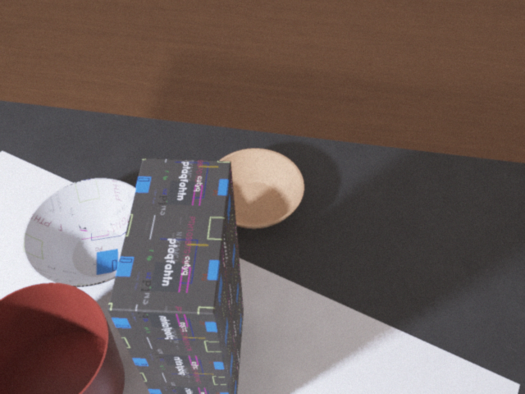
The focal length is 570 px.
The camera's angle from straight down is 37°.
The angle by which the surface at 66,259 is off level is 48°.
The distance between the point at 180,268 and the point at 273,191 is 353 mm.
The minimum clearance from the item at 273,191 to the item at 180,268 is 84 mm.
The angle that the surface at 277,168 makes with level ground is 53°.
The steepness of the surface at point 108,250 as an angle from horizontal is 0°.
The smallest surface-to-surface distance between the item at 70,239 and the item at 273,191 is 66 mm.
